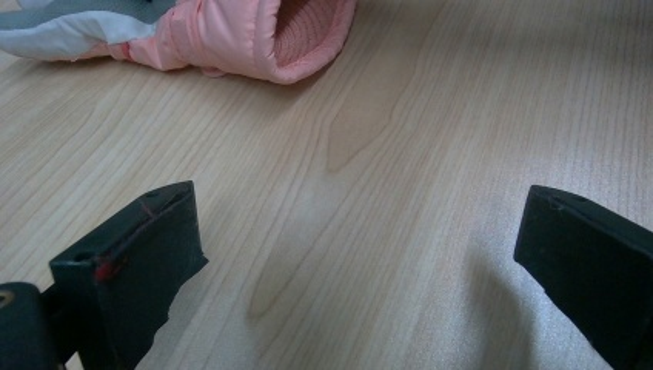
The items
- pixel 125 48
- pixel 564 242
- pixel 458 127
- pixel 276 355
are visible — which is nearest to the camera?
pixel 564 242

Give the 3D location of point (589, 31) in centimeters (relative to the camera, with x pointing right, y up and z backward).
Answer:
(11.7, 6.8, -14.7)

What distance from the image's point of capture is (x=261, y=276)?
0.372 feet

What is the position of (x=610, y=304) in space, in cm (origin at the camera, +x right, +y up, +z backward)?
(5.5, -2.3, -6.5)

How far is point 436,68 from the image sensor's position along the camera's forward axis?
0.149 metres

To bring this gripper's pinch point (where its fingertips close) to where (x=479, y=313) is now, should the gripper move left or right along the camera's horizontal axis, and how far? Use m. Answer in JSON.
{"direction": "right", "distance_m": 0.036}

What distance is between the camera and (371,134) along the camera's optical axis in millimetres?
136

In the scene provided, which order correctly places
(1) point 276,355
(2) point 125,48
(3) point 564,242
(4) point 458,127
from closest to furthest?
(3) point 564,242, (1) point 276,355, (4) point 458,127, (2) point 125,48

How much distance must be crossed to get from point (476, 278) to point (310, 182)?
66 mm

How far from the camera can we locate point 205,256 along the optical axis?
0.120 metres

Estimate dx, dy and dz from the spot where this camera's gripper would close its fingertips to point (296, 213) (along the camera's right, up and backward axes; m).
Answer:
(-0.021, -0.003, -0.010)

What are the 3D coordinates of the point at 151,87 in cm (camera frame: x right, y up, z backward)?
(-9.0, 5.1, -17.1)

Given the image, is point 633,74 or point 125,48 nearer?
point 633,74

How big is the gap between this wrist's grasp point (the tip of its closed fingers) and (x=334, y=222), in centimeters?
1.1

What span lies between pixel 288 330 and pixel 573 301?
7.5 centimetres

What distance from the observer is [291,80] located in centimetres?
14.3

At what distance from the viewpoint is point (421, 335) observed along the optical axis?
0.098 m

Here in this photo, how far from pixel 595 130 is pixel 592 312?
0.084m

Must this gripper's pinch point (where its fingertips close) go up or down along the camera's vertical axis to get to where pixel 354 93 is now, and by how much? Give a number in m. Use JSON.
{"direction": "up", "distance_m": 0.048}

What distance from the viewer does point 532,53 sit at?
146mm

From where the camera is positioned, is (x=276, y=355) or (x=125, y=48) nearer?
(x=276, y=355)

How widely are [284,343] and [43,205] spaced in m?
0.122

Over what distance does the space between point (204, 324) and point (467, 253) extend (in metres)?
0.088

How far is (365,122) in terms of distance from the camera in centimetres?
14.0

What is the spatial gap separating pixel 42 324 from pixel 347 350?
2.92 inches

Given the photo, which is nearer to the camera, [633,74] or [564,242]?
[564,242]

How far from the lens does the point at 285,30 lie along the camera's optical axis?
0.155 m
